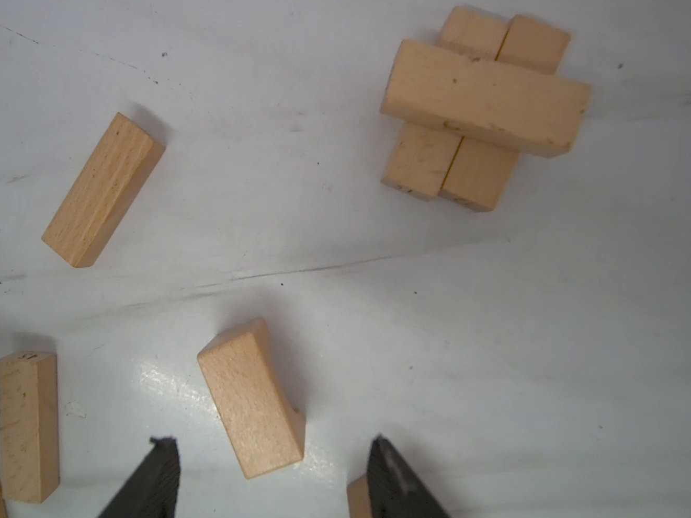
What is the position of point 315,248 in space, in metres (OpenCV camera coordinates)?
(-0.017, -0.005, 0.181)

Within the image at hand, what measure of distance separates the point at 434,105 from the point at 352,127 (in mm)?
42

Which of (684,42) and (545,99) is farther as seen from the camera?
(684,42)

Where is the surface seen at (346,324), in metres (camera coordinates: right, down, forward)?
(-0.001, 0.031, 0.185)

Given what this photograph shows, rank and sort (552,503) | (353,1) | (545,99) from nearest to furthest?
(545,99), (353,1), (552,503)

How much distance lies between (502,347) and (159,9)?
0.238m

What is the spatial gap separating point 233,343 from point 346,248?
0.235 feet

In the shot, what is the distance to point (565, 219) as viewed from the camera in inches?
7.50

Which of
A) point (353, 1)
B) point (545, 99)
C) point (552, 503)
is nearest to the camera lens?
point (545, 99)

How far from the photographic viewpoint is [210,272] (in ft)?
0.582

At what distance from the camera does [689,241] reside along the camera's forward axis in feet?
0.642

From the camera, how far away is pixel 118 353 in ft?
0.575

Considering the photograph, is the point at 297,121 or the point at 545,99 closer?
the point at 545,99

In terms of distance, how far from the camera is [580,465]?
0.650 feet

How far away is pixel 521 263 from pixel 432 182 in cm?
6.0

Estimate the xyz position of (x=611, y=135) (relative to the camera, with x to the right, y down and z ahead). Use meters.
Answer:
(0.117, -0.053, 0.190)

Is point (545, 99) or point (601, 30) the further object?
point (601, 30)

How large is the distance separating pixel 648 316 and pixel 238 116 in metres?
0.215

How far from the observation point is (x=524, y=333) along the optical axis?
0.192 m

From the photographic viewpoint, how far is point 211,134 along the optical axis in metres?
0.174

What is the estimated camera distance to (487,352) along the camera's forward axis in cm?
19.1

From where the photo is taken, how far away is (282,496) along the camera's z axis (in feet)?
0.613

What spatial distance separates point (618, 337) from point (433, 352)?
83 millimetres
